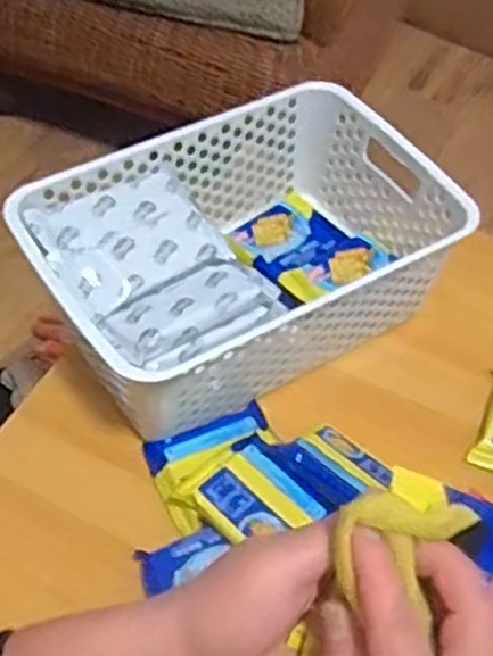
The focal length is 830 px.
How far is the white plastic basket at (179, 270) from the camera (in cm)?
65.5
